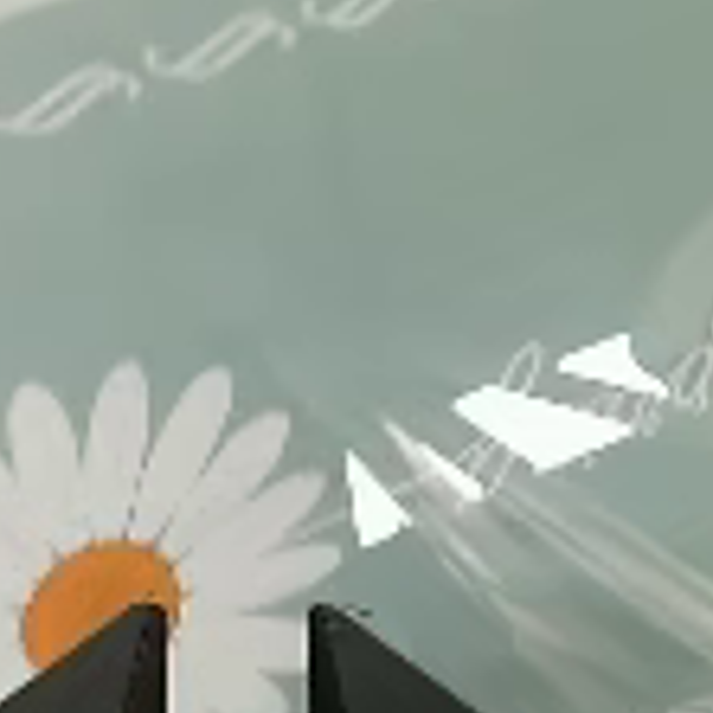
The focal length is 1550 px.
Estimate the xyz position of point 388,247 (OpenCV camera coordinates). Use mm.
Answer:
(7, -24, 348)

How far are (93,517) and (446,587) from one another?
101mm

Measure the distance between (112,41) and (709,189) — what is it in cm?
16.0

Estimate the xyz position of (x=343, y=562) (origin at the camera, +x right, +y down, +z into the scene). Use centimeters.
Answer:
(-0.3, 5.0, 37.2)

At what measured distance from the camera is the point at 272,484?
1.163 ft

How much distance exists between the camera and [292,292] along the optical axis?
13.39 inches

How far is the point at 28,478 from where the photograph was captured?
0.32m

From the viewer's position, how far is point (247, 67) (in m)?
0.32

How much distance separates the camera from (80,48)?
299mm

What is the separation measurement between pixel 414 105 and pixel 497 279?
5.0cm

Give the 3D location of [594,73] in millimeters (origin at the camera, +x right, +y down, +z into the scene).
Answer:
(54, -64, 359)

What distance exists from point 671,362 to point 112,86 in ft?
0.56

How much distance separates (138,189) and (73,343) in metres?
0.04

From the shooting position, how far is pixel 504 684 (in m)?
0.41

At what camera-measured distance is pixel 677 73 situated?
14.58 inches

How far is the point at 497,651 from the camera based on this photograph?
0.41m

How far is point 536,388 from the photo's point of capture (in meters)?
0.38
